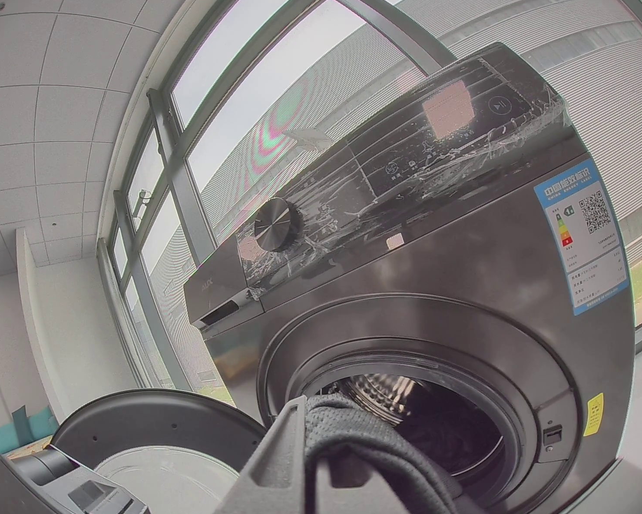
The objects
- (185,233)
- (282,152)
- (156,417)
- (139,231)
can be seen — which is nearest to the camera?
(156,417)

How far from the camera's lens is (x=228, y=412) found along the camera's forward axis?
28.2cm

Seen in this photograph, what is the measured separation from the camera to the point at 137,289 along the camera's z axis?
198.5cm

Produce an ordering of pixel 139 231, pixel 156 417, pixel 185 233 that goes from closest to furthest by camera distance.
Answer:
pixel 156 417, pixel 185 233, pixel 139 231

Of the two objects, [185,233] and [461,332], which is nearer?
[461,332]

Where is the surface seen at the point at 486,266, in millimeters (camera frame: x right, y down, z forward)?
(133, 5, 160)

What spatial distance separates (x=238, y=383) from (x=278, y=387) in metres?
0.099

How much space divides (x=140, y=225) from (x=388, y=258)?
2.622 meters

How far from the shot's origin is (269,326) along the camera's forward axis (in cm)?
28.2

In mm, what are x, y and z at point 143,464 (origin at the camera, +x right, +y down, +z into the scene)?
(-248, 290, 180)

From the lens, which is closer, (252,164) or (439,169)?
(439,169)

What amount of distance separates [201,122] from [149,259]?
1511mm

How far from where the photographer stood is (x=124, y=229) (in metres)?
2.089

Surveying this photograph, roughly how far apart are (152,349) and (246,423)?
278.9cm

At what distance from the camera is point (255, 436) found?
27.8 cm

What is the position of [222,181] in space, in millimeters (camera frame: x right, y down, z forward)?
(-589, -469, 1283)

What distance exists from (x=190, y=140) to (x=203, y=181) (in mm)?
329

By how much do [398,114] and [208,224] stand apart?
1.434 meters

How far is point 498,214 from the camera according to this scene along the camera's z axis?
0.496 ft

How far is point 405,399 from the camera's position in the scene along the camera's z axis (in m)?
0.502

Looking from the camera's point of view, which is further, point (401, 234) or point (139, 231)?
point (139, 231)

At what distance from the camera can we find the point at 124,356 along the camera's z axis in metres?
2.268

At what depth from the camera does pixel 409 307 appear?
19.7 cm
